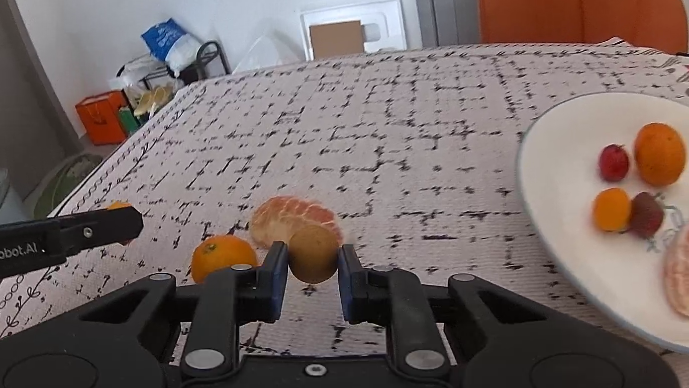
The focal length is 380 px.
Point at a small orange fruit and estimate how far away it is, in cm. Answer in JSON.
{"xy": [219, 252], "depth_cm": 19.2}
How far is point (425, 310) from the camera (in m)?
0.07
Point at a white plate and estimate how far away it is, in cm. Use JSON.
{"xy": [619, 270], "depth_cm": 14.0}
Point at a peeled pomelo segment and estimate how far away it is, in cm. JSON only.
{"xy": [275, 220], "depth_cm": 22.6}
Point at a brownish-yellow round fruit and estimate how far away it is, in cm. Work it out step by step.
Location: (314, 245)
Opposite edges: (312, 224), (315, 283)
Apparent span = sqrt((315 - 312)**2 + (283 - 224)**2) = 59 px
Real span ~ 2.0 cm
Distance from the camera = focal length * real span / apparent span = 380 * 2.0 / 59 = 12.9 cm
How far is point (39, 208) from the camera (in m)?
1.83
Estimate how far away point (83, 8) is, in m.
1.86
